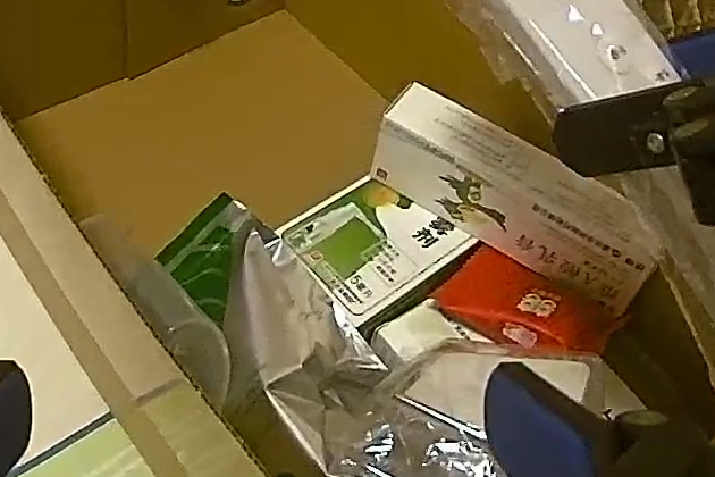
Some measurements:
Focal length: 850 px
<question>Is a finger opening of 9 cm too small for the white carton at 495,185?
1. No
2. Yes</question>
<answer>1</answer>
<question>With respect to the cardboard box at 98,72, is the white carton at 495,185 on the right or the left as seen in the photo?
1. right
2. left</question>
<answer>1</answer>
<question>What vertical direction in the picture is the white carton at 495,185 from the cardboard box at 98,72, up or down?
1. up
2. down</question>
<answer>2</answer>
